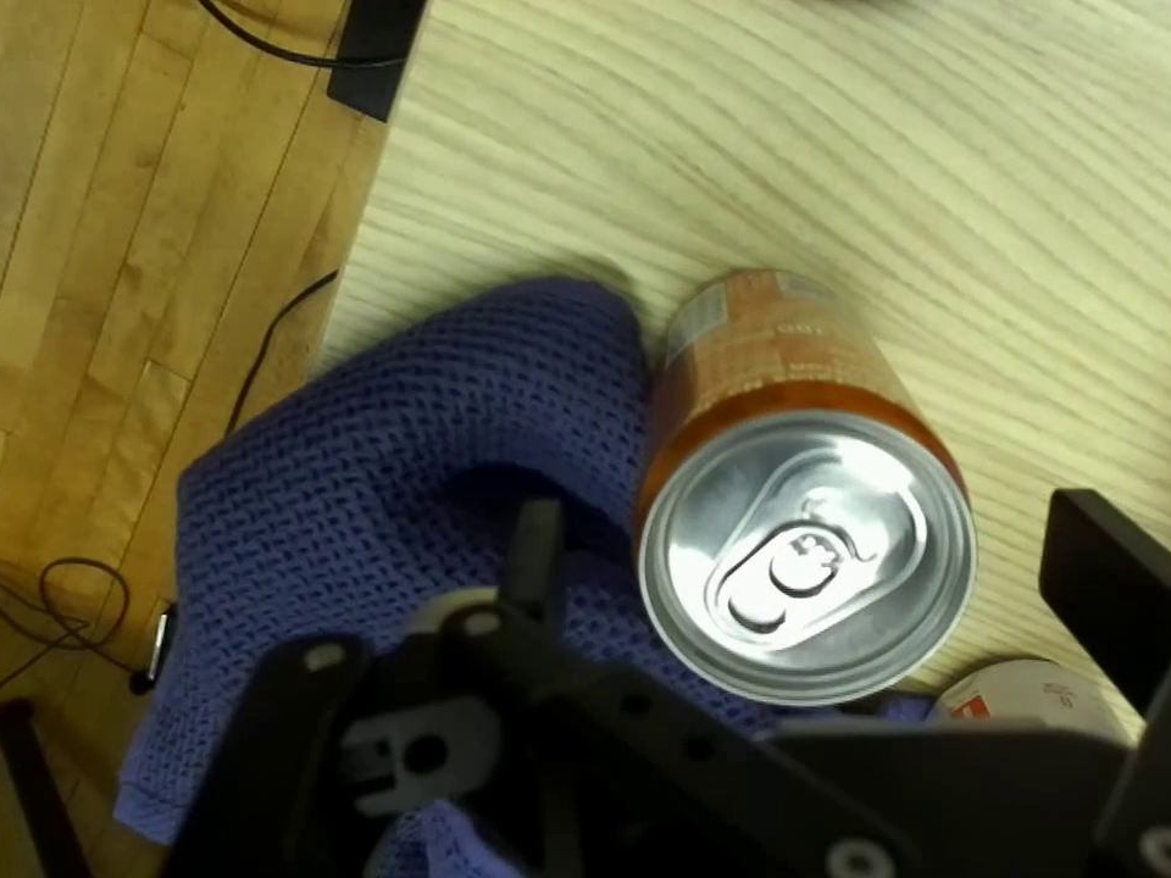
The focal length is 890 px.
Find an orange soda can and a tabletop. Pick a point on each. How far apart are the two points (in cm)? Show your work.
Orange soda can: at (800, 488), depth ≈ 13.9 cm
Tabletop: at (532, 160), depth ≈ 22.2 cm
Offset across the image ≈ 9.3 cm
Depth offset = 22.2 - 13.9 = 8.3 cm
Straight-line distance = √(offset across the image² + depth offset²) = √(9.3² + 8.3²) = 12.5 cm
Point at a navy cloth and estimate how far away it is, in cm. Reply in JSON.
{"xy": [410, 453], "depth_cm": 21.1}
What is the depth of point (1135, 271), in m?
0.223
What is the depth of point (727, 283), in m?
0.216
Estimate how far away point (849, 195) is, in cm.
22.0
